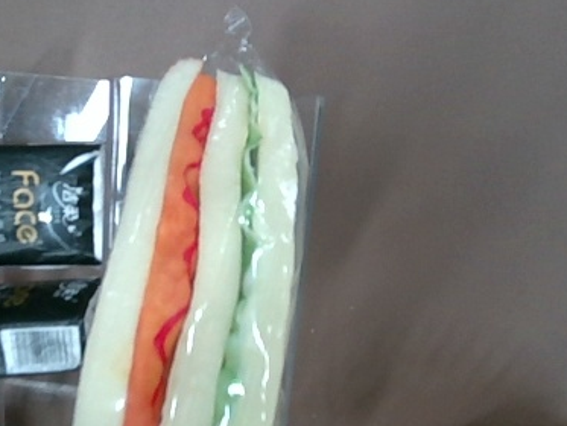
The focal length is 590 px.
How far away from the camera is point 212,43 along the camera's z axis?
1.181ft

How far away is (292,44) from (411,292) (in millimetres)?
177

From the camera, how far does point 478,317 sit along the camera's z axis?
1.325ft

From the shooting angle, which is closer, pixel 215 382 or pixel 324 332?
pixel 215 382

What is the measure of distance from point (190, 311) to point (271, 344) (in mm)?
23

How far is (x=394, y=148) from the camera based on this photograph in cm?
38.1

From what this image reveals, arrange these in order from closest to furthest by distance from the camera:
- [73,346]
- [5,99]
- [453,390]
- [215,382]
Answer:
1. [215,382]
2. [73,346]
3. [5,99]
4. [453,390]

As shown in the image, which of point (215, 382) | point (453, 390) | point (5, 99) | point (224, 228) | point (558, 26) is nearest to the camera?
point (215, 382)

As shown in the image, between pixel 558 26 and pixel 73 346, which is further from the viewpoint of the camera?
pixel 558 26

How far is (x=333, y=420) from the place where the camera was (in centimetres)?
40.5

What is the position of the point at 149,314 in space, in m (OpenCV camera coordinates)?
(-0.036, 0.027, 0.153)

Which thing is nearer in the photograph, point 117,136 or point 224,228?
point 224,228

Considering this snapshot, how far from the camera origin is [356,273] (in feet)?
1.28

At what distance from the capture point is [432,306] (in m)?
0.40

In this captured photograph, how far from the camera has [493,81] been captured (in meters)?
0.38

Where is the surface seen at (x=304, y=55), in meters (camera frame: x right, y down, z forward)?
(0.012, -0.095, 0.366)

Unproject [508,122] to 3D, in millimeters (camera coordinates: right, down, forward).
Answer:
(140, -56, 386)

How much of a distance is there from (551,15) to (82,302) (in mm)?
322

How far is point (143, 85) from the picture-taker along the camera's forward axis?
0.36 meters

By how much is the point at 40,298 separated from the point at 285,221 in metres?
0.13

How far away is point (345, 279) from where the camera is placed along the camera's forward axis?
15.36 inches

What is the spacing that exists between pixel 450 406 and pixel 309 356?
108 mm

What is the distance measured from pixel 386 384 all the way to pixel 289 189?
10.53 inches
